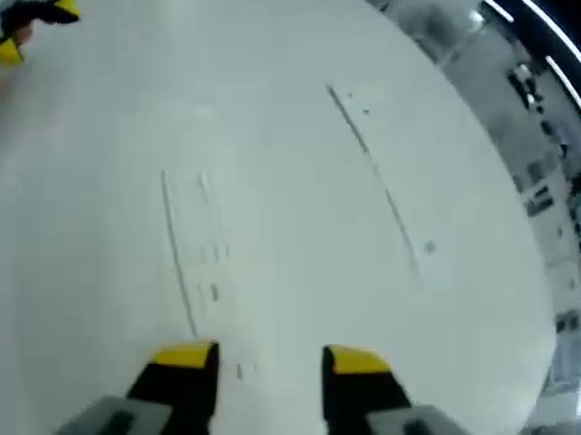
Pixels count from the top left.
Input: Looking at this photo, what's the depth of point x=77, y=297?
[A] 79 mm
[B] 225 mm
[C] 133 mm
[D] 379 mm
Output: C
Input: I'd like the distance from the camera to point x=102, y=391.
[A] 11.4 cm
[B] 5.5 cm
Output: A
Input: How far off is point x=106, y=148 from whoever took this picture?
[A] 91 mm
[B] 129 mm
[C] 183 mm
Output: C
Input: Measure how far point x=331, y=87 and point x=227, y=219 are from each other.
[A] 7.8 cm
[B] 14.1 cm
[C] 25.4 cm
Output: C
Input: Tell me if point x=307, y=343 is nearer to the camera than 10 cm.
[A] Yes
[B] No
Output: B
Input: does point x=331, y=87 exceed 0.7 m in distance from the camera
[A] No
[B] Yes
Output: A
